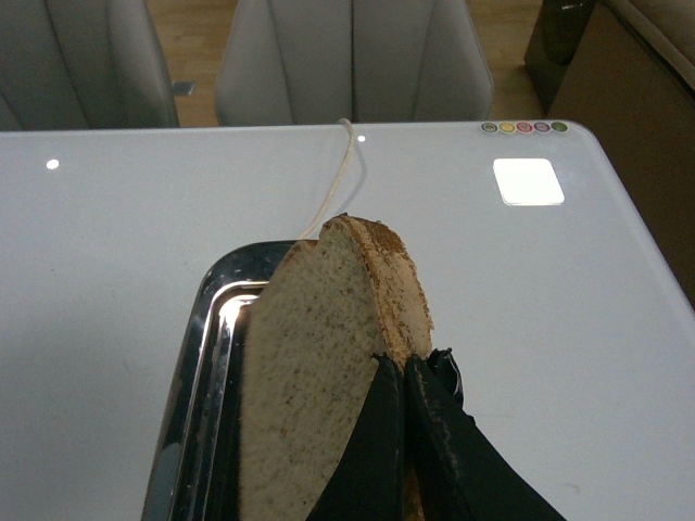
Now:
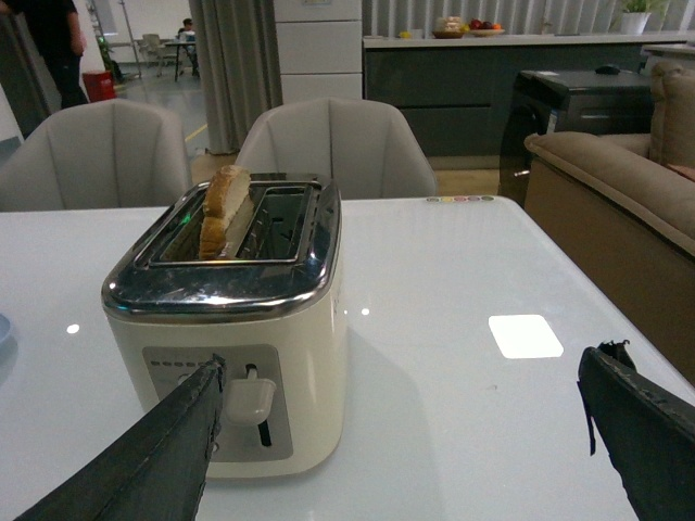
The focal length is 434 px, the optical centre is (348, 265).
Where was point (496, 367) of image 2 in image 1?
[571, 446]
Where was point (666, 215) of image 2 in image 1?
out of view
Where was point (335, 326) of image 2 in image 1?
out of view
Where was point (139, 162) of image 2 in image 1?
[89, 37]
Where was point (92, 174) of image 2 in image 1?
[26, 48]
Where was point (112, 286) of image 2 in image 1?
out of view
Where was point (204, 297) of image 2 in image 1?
out of view
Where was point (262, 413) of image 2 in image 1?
out of view
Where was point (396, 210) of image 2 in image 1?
[443, 146]
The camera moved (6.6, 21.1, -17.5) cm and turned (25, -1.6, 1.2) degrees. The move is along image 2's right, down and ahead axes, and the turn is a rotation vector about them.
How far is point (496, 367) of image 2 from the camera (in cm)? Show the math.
Match in image 1: (571, 446)
Lens distortion: small
With the camera's turn undone = (571, 446) rotated by (-25, 1.6, -1.2) degrees = (681, 740)
Shift in y = 740 − 367 = 373 px
Pixels from centre = 740 − 265 = 475 px
Depth = (focal length × move down − pixels from centre × move ahead) ÷ shift = (434 × 21.1 − 475 × (-17.5)) ÷ 373 = (9157.4 − (-8312.5)) ÷ 373 = 17469.9 ÷ 373 = 46.8 cm
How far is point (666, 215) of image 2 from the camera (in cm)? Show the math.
Match in image 1: out of view, so can't triangulate
Estimated depth ≈ 101.6 cm
